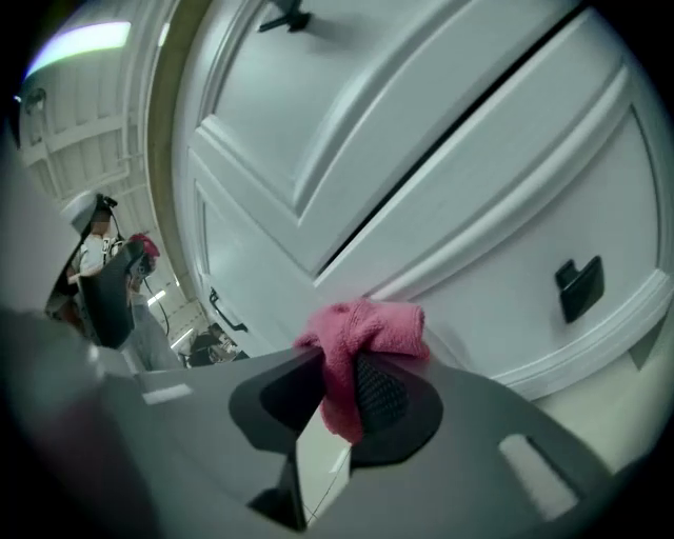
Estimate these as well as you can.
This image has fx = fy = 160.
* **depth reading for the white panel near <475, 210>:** 53 mm
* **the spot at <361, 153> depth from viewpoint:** 64 mm
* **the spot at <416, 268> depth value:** 77 mm
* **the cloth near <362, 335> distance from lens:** 91 mm
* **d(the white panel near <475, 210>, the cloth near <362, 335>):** 87 mm
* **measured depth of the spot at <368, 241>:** 83 mm
